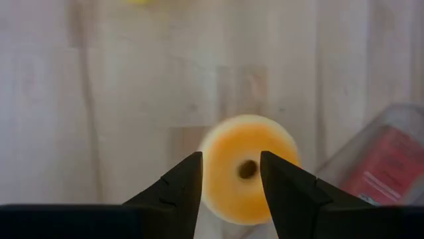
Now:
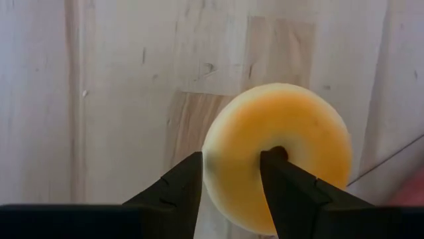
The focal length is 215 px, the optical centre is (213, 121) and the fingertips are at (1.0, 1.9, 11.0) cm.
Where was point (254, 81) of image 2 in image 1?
[226, 113]
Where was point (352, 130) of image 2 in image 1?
[303, 141]
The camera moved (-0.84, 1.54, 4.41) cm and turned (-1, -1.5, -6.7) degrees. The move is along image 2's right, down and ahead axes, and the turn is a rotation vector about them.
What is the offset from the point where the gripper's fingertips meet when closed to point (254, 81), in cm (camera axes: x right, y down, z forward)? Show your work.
Same point in image 1: (226, 113)
Lens distortion: small
Without the rotation = (226, 113) rotated by (1, 1.5, 6.7) degrees = (233, 111)
Disparity in y = 111 − 81 = 30 px
Pixels from centre = 111 − 121 = -10 px
Depth = (focal length × move down − pixels from centre × move ahead) ÷ disparity = (215 × 1.54 − (-10) × 4.41) ÷ 30 = (331.1 − (-44.1)) ÷ 30 = 375.2 ÷ 30 = 12.5 cm
Right of the camera = (x − centre x) × depth ÷ focal length = (254 − 213) × 12.5 ÷ 215 = 2.4 cm
Down from the camera = (y − centre y) × depth ÷ focal length = (81 − 121) × 12.5 ÷ 215 = -2.3 cm
Offset = (right, down, depth) − fingertips = (2.4, -2.3, 12.5) − (1.0, 1.9, 11.0) = (1.4, -4.2, 1.5) cm
Between the fingers? no
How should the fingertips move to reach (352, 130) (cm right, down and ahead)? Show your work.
Same point in image 1: (303, 141)
Lens distortion: small
Without the rotation = (303, 141) rotated by (1, 1.5, 6.7) degrees = (307, 148)
Disparity in x = 307 − 352 = -45 px
Pixels from centre = 307 − 213 = 94 px
Depth = (focal length × move right − pixels from centre × move ahead) ÷ disparity = (215 × (-0.84) − 94 × 4.41) ÷ (-45) = (-180.6 − 414.54) ÷ (-45) = -595.14 ÷ (-45) = 13.2 cm
Right of the camera = (x − centre x) × depth ÷ focal length = (352 − 213) × 13.2 ÷ 215 = 8.5 cm
Down from the camera = (y − centre y) × depth ÷ focal length = (130 − 121) × 13.2 ÷ 215 = 0.6 cm
Offset = (right, down, depth) − fingertips = (8.5, 0.6, 13.2) − (1.0, 1.9, 11.0) = (7.5, -1.3, 2.2) cm
Between the fingers? no
